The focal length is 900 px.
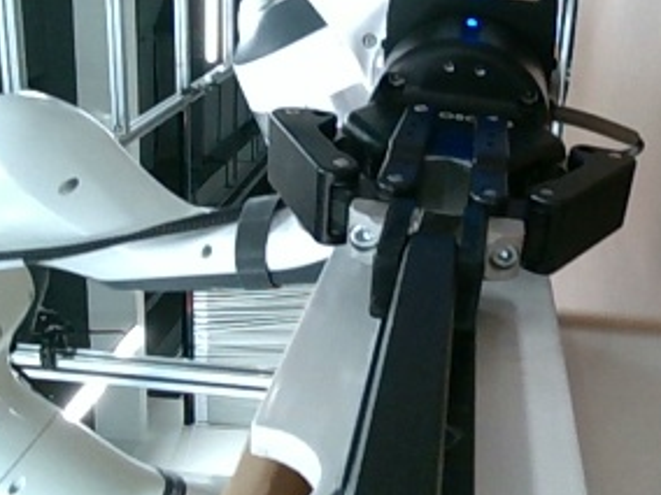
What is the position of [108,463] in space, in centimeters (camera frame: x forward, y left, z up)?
(72.4, 16.7, -16.5)

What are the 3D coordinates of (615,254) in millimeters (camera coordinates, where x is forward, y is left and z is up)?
(800, -261, -6)

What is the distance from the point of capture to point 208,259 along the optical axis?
52.0cm

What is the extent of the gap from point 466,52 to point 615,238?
0.56 m

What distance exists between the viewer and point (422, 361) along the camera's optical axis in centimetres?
17.6

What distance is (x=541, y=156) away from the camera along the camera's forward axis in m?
0.28

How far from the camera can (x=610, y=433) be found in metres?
0.28

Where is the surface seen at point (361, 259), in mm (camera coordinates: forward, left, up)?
(282, -10, -3)

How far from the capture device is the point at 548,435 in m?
0.20

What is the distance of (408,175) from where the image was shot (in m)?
0.26

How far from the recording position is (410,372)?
0.17m

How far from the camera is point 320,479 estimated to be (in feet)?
0.64

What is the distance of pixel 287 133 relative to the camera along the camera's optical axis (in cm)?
29.6

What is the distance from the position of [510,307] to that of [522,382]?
0.117ft
